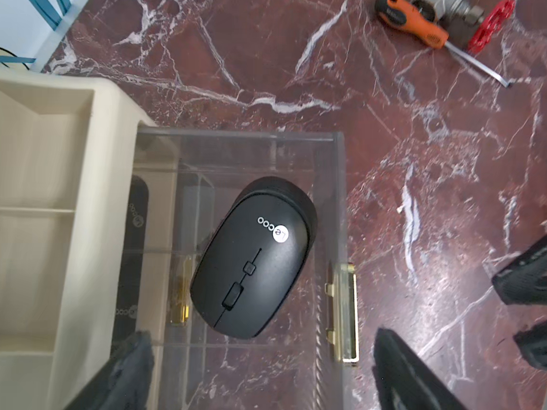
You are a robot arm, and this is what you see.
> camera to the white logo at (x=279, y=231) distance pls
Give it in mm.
About 196mm
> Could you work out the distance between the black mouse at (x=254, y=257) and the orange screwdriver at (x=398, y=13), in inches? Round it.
About 15in
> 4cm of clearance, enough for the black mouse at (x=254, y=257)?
No
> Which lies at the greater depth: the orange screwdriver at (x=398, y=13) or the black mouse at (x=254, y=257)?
The orange screwdriver
